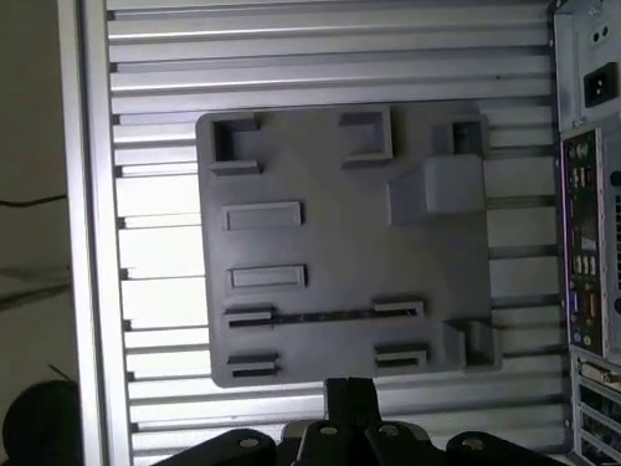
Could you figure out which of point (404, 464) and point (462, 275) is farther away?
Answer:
Point (462, 275)
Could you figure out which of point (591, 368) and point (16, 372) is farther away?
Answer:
Point (16, 372)
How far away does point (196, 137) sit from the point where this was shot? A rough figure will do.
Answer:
About 37 centimetres
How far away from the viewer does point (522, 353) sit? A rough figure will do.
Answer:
About 39 centimetres
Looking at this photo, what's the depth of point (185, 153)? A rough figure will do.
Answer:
About 38 centimetres
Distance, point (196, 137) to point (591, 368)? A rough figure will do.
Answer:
About 33 centimetres
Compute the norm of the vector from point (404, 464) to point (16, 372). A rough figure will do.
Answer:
About 133 centimetres
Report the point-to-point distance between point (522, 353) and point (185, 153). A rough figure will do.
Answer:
About 31 centimetres
